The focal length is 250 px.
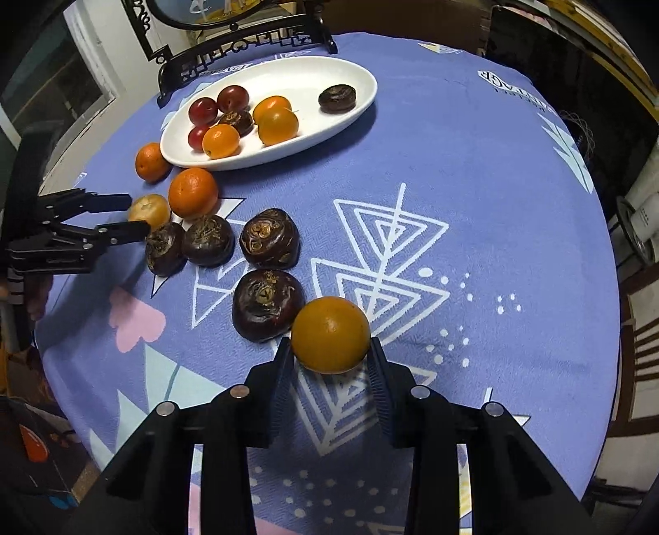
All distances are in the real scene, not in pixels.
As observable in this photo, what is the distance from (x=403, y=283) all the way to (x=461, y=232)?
62 millimetres

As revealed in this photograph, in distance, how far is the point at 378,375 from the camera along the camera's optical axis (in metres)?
0.088

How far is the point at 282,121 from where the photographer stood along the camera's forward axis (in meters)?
0.185

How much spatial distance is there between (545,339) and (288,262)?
0.186 meters

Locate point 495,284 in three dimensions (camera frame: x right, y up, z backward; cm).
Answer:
(11.2, -0.3, -14.6)

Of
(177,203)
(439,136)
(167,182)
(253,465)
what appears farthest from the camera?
(167,182)

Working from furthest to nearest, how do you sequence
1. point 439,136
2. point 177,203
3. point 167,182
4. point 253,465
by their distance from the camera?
point 167,182, point 439,136, point 177,203, point 253,465

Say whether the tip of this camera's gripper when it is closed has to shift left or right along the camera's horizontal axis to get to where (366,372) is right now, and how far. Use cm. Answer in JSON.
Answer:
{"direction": "right", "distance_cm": 1.9}

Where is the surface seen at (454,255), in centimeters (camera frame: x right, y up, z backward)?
(8.4, 1.7, -15.8)

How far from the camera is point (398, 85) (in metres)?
0.258

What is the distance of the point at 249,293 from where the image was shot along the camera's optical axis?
0.143m

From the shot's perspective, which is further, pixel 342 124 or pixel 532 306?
pixel 342 124

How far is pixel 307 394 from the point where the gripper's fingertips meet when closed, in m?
0.032

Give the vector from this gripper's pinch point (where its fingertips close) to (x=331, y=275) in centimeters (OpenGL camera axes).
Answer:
(-0.1, 3.9, -3.2)

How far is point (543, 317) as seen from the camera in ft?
0.428

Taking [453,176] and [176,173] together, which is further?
[176,173]

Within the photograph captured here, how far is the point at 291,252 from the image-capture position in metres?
0.159

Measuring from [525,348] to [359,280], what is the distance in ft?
0.401

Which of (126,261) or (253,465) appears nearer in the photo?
(253,465)

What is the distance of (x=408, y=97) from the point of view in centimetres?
24.2

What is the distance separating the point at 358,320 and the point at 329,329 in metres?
0.013

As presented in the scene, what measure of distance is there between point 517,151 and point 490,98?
12.8 cm

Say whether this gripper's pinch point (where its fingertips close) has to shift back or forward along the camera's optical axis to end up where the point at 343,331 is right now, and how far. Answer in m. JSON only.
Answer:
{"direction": "back", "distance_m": 0.028}

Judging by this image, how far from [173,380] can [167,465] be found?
0.407 ft

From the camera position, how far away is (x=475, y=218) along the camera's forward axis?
0.167m

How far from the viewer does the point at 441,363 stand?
132 mm

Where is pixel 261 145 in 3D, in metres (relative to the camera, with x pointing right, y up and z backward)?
(-0.068, 0.131, -0.216)
